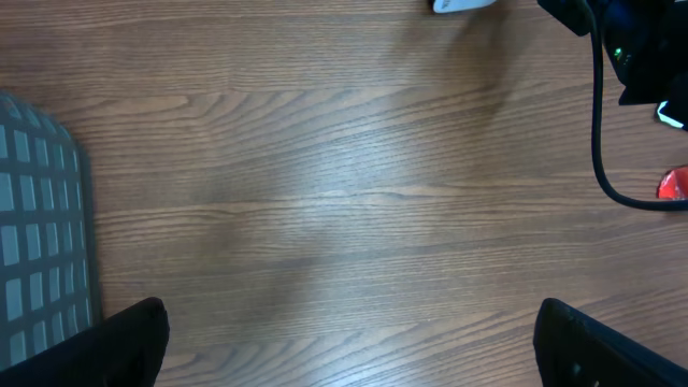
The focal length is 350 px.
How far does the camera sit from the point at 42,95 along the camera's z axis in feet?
1.204

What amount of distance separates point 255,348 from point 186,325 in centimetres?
7.9

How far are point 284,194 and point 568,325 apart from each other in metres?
0.343

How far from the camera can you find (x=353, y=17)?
16.35 inches

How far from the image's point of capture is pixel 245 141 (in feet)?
1.293

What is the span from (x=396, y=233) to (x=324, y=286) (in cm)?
10.4

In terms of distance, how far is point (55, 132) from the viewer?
30.4cm

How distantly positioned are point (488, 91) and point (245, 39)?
0.985 feet

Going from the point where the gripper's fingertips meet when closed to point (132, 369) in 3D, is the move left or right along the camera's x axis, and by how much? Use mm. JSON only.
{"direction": "left", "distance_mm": 50}

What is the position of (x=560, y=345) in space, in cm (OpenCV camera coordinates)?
(4.9, 3.4, 7.8)

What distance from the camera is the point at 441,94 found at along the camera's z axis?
1.402 feet

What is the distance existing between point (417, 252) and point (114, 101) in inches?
14.97

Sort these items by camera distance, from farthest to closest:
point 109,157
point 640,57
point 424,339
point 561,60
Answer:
point 561,60, point 424,339, point 109,157, point 640,57

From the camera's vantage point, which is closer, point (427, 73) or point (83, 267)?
point (83, 267)

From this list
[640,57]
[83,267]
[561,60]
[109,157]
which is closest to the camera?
[640,57]

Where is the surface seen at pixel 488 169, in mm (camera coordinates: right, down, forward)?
(177, -31, 432)

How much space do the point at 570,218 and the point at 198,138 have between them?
0.466 m

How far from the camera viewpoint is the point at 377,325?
0.408 meters

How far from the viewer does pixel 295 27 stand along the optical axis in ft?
1.331

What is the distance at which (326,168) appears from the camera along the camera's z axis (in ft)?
1.330

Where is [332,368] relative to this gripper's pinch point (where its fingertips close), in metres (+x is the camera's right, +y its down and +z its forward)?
(-0.014, 0.166, 0.305)

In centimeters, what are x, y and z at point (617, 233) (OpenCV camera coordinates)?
(35.7, 5.2, 45.4)

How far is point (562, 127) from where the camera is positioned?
0.448m

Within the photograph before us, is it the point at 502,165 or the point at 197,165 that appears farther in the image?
the point at 502,165

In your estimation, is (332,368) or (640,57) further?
(332,368)

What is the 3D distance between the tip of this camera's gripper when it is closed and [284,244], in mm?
310

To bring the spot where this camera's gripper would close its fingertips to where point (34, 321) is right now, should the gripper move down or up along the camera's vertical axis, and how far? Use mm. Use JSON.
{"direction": "down", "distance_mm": 57}
